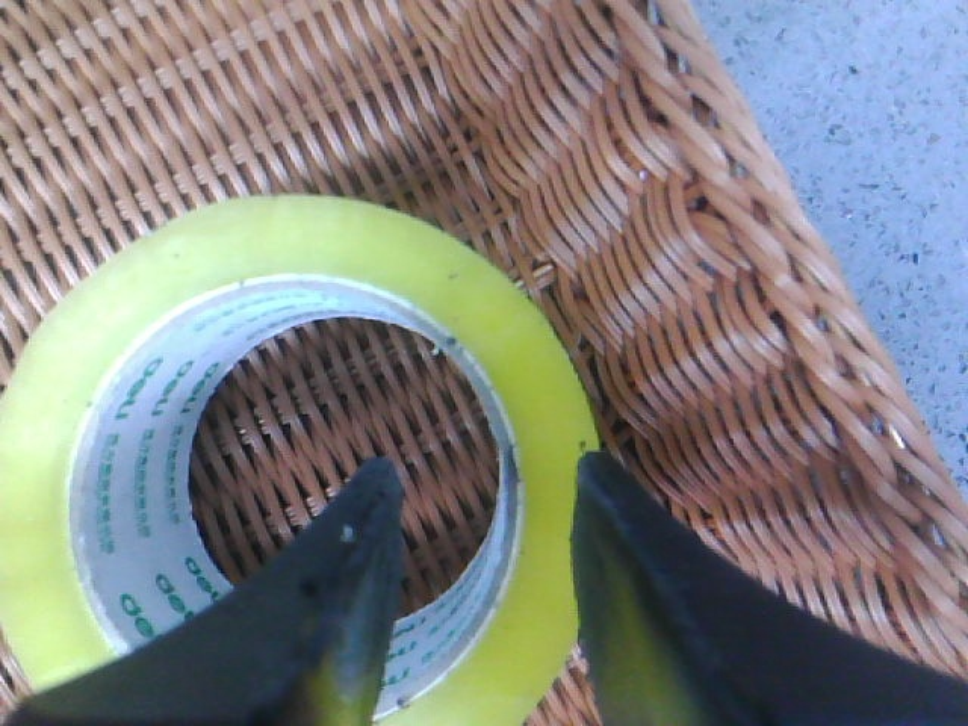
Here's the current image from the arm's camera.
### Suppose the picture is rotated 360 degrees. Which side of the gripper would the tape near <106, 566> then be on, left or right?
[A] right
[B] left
[B] left

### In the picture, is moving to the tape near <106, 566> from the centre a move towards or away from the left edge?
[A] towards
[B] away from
[A] towards

